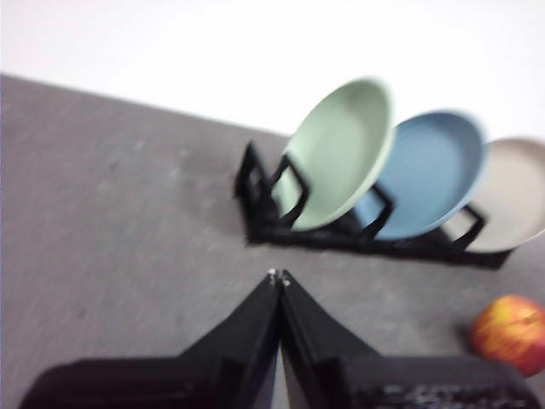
range to point (x=451, y=208) = 0.45 metres
far object point (x=84, y=372) vs point (x=120, y=66) = Point (x=120, y=66)
point (x=180, y=111) distance from lens = 0.76 metres
nearer item, point (x=465, y=226) vs point (x=124, y=91) = Point (x=465, y=226)
lens-to-point (x=143, y=38) distance = 0.67 metres
3D distance between point (x=120, y=66) and point (x=451, y=208) = 0.59 metres
